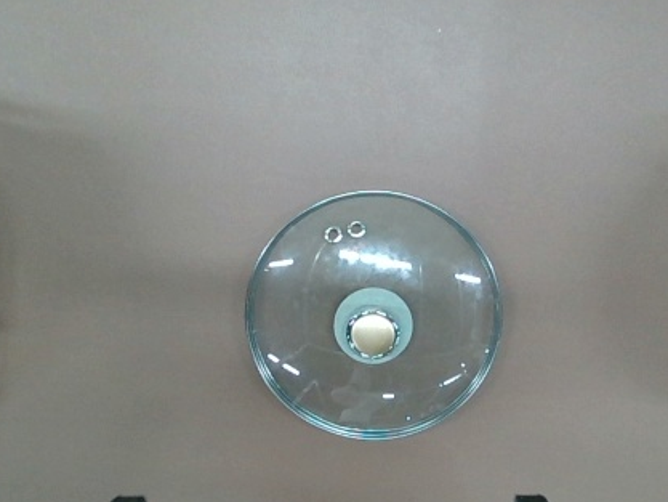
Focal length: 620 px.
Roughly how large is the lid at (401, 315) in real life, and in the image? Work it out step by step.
Physical size ~ 23.8 cm
Opposite edges: (247, 315), (500, 315)
Size in the image = 500 - 247 = 253 px
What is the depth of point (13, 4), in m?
0.530
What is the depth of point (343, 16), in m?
0.534
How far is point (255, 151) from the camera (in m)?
0.555
